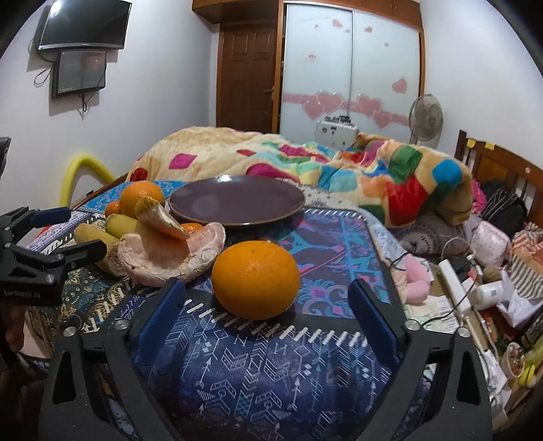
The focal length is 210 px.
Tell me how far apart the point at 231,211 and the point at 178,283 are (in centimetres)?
19.0

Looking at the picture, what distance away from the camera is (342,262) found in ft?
0.671

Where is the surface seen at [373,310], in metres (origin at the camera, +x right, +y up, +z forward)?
(0.047, -0.038, 0.078)

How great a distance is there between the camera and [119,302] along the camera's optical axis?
135 millimetres

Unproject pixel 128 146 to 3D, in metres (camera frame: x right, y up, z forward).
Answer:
(-1.073, 0.622, 1.312)

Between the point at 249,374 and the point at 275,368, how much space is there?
0.67 inches

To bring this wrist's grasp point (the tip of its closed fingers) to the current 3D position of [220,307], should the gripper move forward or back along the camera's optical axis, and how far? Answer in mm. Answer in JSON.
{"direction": "forward", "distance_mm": 21}

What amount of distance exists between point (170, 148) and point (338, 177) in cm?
63.2

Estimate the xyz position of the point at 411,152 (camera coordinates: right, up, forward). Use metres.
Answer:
(0.487, 0.243, 0.543)

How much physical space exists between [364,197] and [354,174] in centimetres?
11.2

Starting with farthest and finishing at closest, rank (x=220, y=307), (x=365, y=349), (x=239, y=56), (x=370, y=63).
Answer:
(x=239, y=56) > (x=370, y=63) > (x=220, y=307) > (x=365, y=349)

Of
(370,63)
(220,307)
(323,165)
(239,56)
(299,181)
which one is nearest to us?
(220,307)

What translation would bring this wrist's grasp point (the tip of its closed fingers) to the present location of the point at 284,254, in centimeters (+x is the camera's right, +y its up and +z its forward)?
(1.2, 1.6, 1.5)

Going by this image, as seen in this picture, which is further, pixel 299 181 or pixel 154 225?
pixel 299 181

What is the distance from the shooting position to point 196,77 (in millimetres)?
1975

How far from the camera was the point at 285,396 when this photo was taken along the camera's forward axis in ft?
0.304

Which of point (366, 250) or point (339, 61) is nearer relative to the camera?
point (366, 250)

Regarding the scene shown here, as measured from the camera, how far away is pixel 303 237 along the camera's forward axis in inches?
9.62

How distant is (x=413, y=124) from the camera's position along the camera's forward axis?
4.029 ft

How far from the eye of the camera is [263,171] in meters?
0.525

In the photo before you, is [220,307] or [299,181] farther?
[299,181]

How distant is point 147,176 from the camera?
0.691m

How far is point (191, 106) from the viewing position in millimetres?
2080

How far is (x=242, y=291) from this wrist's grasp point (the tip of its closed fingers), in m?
0.017

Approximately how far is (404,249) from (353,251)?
368 millimetres

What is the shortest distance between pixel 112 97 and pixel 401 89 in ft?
8.418

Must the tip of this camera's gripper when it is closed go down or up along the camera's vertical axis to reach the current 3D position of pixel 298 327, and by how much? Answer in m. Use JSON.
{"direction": "down", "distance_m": 0.038}
